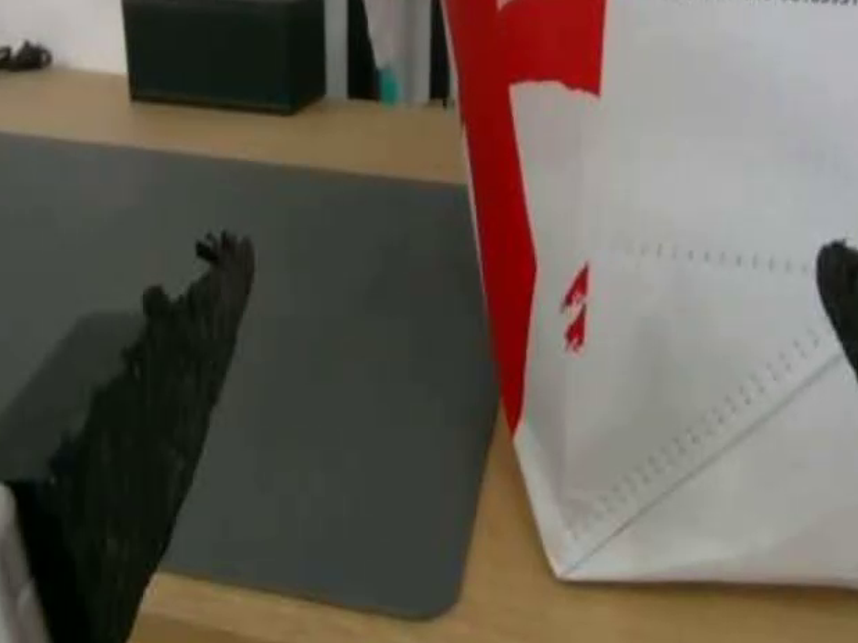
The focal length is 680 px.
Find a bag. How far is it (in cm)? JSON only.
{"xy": [779, 9], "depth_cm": 19.8}
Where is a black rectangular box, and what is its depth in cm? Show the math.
Pixel: (220, 47)
Endpoints: (125, 40), (324, 56)
Size in the image = √((324 - 125)² + (56 - 40)²) = 200 px
Physical size ≈ 22.7 cm
Distance from the camera = focal length × physical size / size in the image = 680 × 22.7 / 200 = 77.2 cm
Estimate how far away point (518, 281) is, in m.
0.25
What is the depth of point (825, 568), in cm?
24.1
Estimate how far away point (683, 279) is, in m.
0.22
